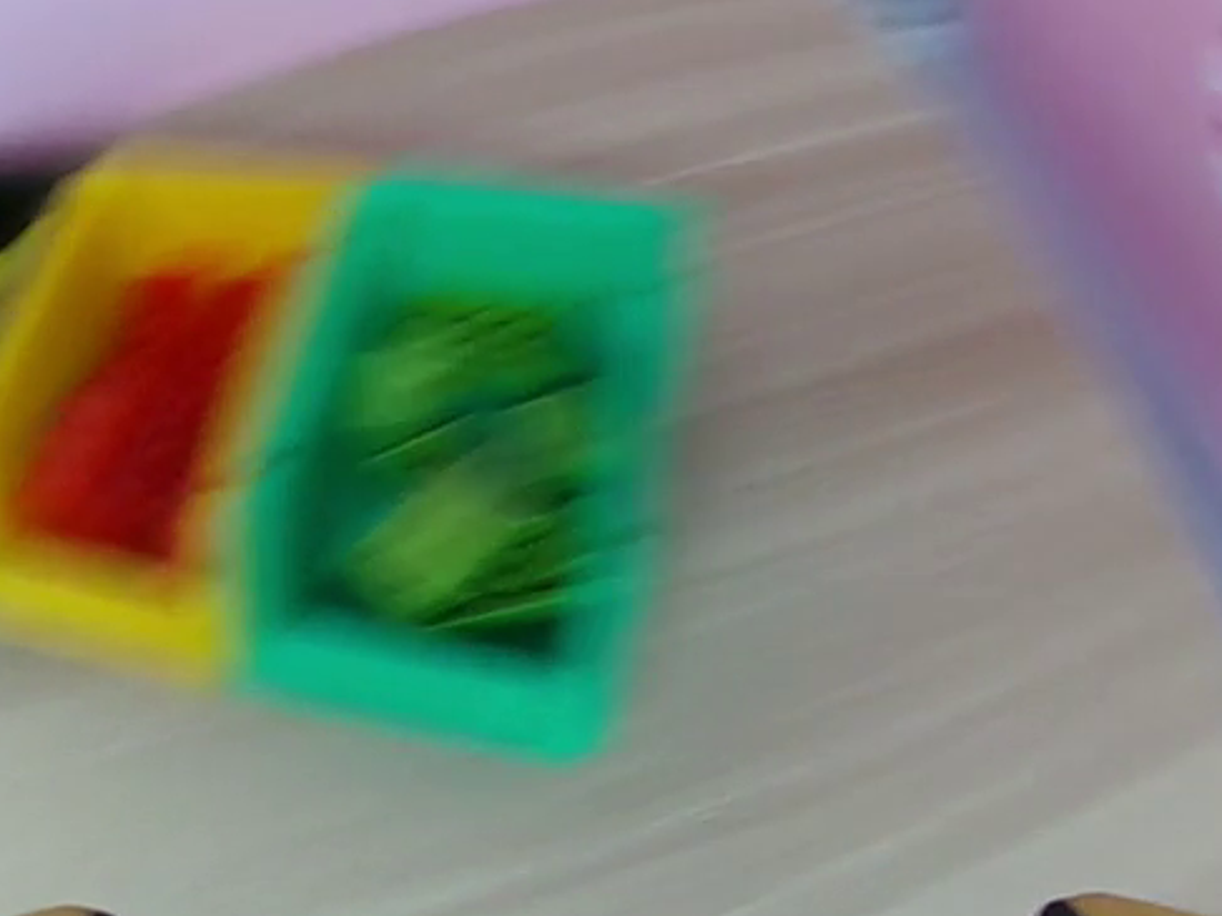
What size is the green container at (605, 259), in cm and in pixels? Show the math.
Physical span ~ 18.6 cm
Edges: (421, 732), (511, 187)
Span in pixels = sqrt((511 - 421)**2 + (732 - 187)**2) = 552 px
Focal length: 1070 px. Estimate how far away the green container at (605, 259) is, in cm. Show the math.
Distance from the camera = focal length * physical span / span in pixels = 1070 * 18.6 / 552 = 36.1 cm
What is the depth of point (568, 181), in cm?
46.8
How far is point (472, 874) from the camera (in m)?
0.33
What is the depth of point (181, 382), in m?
0.39
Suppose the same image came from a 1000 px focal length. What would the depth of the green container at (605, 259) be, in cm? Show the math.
Distance from the camera = focal length * physical span / span in pixels = 1000 * 18.6 / 552 = 33.7 cm
